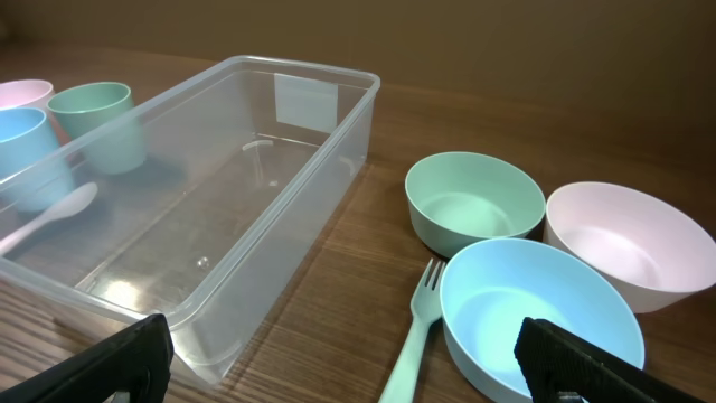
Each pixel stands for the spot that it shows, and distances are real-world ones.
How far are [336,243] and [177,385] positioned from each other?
0.524 feet

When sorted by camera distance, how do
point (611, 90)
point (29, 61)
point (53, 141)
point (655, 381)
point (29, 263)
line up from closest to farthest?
point (655, 381)
point (29, 263)
point (53, 141)
point (611, 90)
point (29, 61)

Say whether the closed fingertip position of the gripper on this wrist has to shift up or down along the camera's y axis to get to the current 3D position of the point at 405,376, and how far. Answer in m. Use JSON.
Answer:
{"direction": "down", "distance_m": 0.077}

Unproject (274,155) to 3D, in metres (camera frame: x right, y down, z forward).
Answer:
(-0.097, -0.054, 0.439)

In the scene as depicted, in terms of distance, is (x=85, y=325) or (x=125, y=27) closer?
(x=85, y=325)

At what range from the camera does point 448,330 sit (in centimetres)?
21.9

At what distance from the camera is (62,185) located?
0.266 meters

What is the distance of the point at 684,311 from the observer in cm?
27.9

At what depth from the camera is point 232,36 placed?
2.156 feet

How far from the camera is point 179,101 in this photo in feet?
1.139

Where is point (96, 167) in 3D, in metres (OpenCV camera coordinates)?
(-0.206, -0.026, 0.287)

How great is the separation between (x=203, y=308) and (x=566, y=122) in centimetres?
53.0

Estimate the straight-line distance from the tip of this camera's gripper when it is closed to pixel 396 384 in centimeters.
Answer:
15.7

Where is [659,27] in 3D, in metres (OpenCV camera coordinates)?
(0.388, -0.220, 0.458)

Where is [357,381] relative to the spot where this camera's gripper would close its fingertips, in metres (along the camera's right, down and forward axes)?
(0.002, 0.084, 0.142)

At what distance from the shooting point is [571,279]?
0.258 m

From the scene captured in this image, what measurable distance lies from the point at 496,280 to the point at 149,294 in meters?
0.273

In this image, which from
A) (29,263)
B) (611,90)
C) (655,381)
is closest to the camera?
(655,381)

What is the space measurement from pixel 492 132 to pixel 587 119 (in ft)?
0.511

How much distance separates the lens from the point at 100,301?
0.172 metres

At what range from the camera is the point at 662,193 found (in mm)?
392

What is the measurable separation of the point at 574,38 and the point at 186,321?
575 mm

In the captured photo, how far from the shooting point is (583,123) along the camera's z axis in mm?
511

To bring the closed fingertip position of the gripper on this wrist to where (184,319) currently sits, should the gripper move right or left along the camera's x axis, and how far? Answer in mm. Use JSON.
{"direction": "left", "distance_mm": 80}

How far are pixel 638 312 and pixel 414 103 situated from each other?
38.4cm

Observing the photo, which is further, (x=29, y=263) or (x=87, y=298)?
(x=29, y=263)
